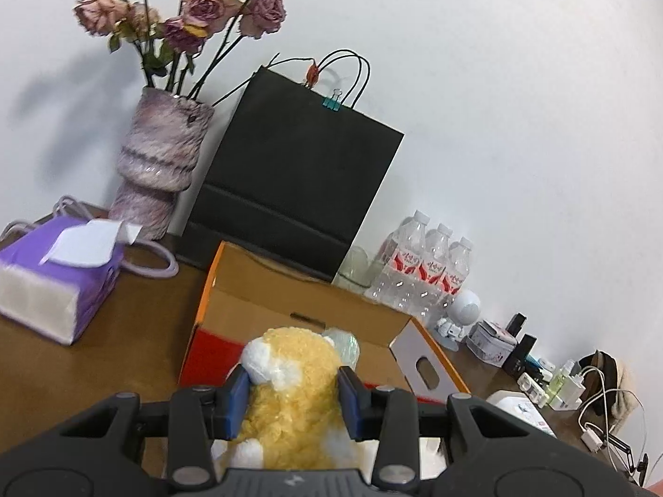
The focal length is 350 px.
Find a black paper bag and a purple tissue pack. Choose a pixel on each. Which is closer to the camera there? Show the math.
Black paper bag: pixel (298, 169), depth ≈ 52.0 cm
Purple tissue pack: pixel (52, 298), depth ≈ 25.3 cm
Compare the depths: 25.3 < 52.0
Answer: purple tissue pack
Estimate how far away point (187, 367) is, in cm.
29.2
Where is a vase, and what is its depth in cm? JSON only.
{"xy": [159, 152], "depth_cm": 46.9}
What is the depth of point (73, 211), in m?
0.515
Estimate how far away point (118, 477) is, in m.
0.053
